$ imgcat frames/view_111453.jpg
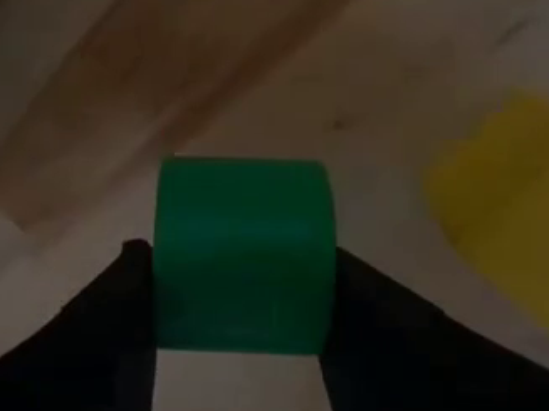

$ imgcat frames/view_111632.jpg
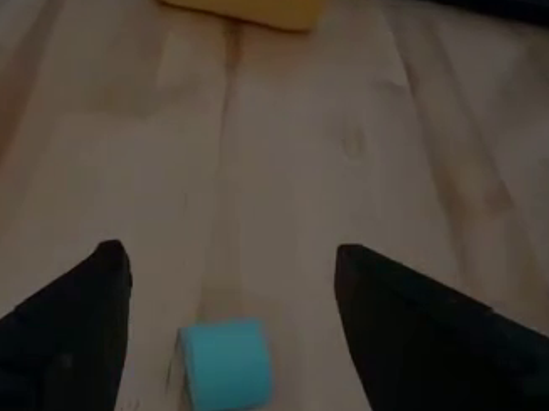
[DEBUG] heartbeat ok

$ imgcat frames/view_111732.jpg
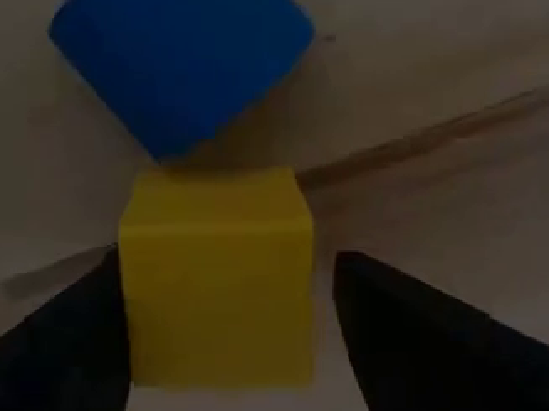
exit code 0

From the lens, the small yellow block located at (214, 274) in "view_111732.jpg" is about 78 millimeters away.
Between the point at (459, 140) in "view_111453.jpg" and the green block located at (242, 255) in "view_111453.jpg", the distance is 57 millimeters.
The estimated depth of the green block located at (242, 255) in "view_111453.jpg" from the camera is 88 millimeters.
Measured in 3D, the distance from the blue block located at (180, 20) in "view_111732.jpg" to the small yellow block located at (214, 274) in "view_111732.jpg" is 37 millimeters.
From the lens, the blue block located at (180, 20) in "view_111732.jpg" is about 78 millimeters away.
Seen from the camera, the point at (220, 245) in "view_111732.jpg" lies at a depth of 77 millimeters.
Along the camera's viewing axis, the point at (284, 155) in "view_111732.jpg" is 107 millimeters out.
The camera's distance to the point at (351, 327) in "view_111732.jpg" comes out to 98 millimeters.
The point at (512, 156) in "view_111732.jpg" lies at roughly 112 millimeters from the camera.
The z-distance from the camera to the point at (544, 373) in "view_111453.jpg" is 67 millimeters.
